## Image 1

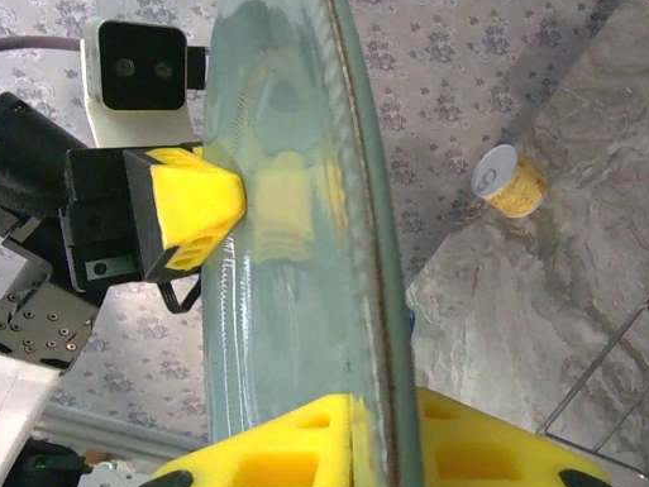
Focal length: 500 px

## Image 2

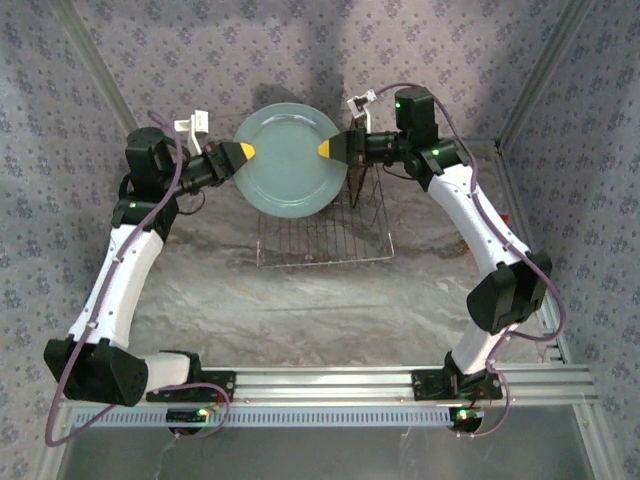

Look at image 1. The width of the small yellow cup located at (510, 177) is 4 in.
